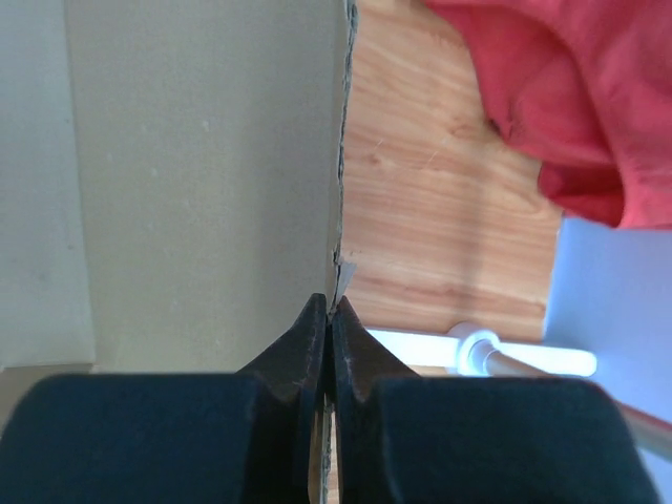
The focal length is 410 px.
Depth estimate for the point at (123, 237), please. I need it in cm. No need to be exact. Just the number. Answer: 26
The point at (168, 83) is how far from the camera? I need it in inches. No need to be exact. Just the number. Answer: 10
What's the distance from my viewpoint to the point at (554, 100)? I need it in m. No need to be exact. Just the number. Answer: 0.35
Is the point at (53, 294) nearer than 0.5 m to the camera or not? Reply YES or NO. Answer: YES.
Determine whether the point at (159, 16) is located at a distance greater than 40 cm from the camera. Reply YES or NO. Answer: NO.
